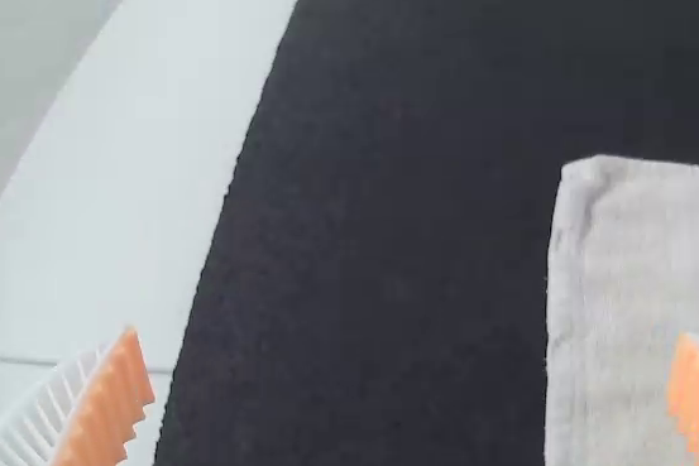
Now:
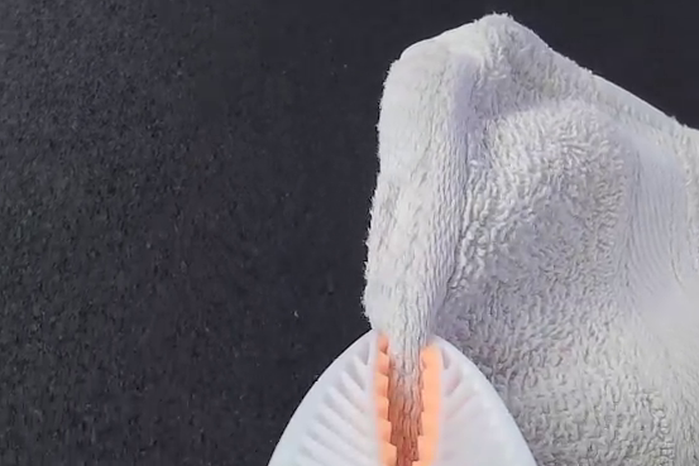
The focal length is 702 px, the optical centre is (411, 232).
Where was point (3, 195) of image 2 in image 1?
[356, 293]
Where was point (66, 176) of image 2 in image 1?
[406, 288]
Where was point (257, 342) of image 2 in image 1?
[527, 394]
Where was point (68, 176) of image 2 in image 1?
[408, 288]
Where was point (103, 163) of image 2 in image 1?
[433, 284]
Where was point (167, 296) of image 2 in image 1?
[475, 365]
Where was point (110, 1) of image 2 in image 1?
[428, 175]
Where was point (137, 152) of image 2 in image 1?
[456, 280]
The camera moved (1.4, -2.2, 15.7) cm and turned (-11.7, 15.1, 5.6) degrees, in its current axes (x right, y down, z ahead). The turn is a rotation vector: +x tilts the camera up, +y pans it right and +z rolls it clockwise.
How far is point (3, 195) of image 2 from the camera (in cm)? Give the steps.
In image 1: (356, 293)
Lens distortion: too large to triangulate
Estimated depth ≈ 20.5 cm
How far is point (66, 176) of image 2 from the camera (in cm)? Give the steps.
In image 1: (406, 288)
Lens distortion: too large to triangulate
Estimated depth ≈ 20.8 cm
